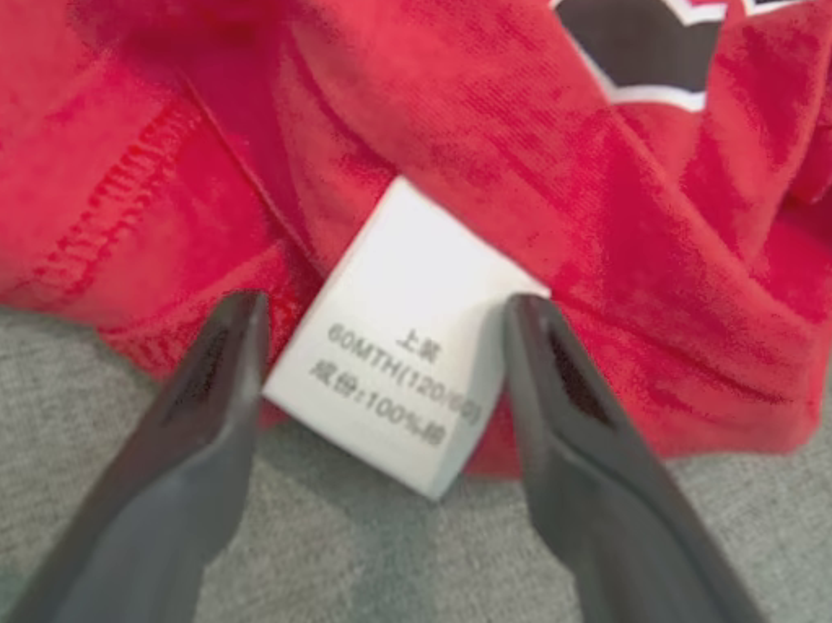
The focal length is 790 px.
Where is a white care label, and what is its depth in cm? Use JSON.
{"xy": [393, 340], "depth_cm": 10.3}
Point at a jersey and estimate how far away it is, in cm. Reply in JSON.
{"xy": [368, 10], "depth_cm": 9.9}
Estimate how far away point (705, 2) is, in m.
0.127
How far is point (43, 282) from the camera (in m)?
0.103
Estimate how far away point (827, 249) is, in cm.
16.8
